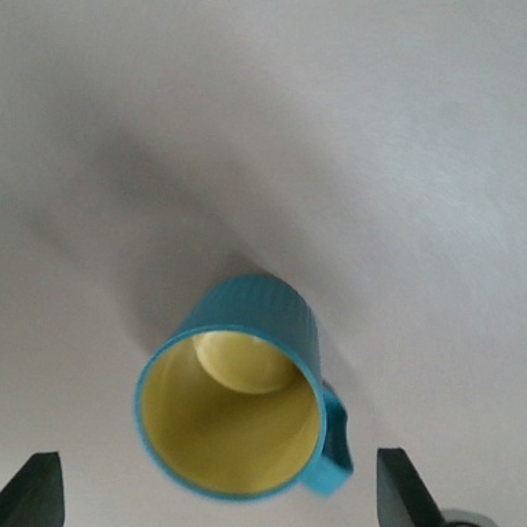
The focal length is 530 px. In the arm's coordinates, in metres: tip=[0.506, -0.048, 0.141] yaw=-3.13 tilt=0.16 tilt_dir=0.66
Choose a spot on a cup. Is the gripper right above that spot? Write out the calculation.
Cup: pixel (231, 394)
Going straight down, the gripper lands at: (266, 317)
Gap right in the image ≈ -0.017 m
Gap up in the image ≈ -0.041 m
Image right, in the arm's axes = (cos(yaw), sin(yaw)) = (cos(-3.13), sin(-3.13)) = (-1.000, -0.012)
Image up, in the arm's axes = (-sin(yaw), cos(yaw)) = (0.012, -1.000)
Move = gap right · image right + gap up · image up = -0.017 · (-1.000, -0.012) + (-0.041) · (0.012, -1.000) = (0.017, 0.041) m
New position = tip + move = (0.506, -0.048) + (0.017, 0.041) = (0.523, -0.007) m
Length of the move = √(0.017² + 0.041²) = 0.044 m
Lined up (within 0.02 m)? 0.044 ≥ 0.02, so no
